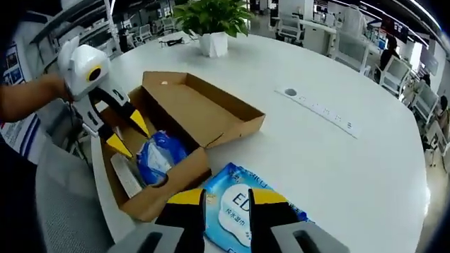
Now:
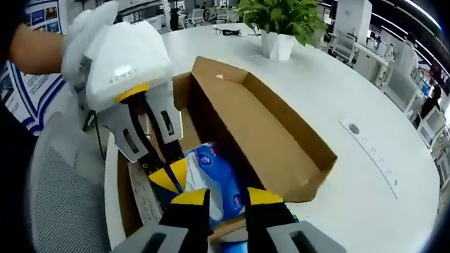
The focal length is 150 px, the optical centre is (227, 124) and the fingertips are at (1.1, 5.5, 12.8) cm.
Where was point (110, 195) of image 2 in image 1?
[102, 190]
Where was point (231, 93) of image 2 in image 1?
[175, 93]
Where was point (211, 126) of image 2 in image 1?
[163, 118]
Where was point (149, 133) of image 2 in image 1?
[122, 138]
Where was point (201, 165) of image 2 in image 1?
[158, 144]
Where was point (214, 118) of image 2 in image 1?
[164, 113]
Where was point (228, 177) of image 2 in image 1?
[177, 146]
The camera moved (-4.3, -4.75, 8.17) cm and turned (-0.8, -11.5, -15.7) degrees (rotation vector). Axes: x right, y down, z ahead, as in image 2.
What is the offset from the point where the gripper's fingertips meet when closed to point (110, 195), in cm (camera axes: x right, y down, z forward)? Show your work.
Same point in image 1: (102, 190)
Lens distortion: too large to triangulate
Estimated depth ≈ 19.5 cm
Right of the camera ≈ -22.4 cm
Down from the camera ≈ 13.6 cm
Offset = (right, down, depth) - fingertips = (-22.4, 13.6, 19.5) - (1.1, 5.5, 12.8) = (-23.5, 8.1, 6.7) cm
If I closed now, would that point be between the fingertips? no
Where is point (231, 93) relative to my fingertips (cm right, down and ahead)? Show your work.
Same point in image 1: (175, 93)
Lens distortion: too large to triangulate
Estimated depth ≈ 30.7 cm
Right of the camera = (x - centre x) × depth / focal length = (231 - 227) × 30.7 / 150 = 0.8 cm
Down from the camera = (y - centre y) × depth / focal length = (93 - 124) × 30.7 / 150 = -6.3 cm
Offset = (right, down, depth) - fingertips = (0.8, -6.3, 30.7) - (1.1, 5.5, 12.8) = (-0.3, -11.8, 17.9) cm
If I closed now, would that point be between the fingertips? no
